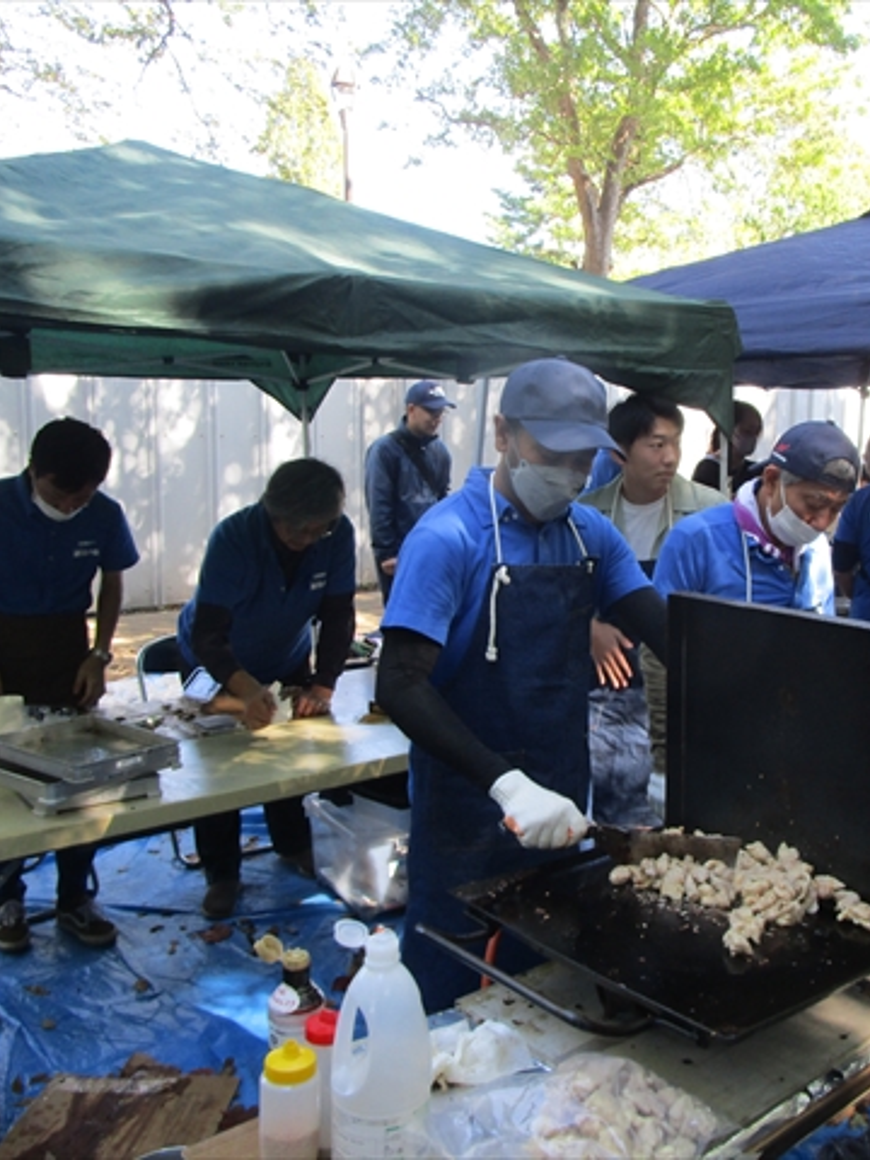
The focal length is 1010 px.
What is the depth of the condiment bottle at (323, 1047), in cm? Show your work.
Edges: (329, 1007), (322, 1155)
Real size ≈ 19.2 cm
Apparent size = √((329 - 322)² + (1155 - 1007)²) = 148 px
Distance = focal length · real size / apparent size = 1010 · 19.2 / 148 = 131.0 cm
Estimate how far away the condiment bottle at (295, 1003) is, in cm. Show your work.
Edges: (295, 947), (295, 1039)
Real size ≈ 13.4 cm
Apparent size = 1039 - 947 = 92 px
Distance = focal length · real size / apparent size = 1010 · 13.4 / 92 = 147.1 cm
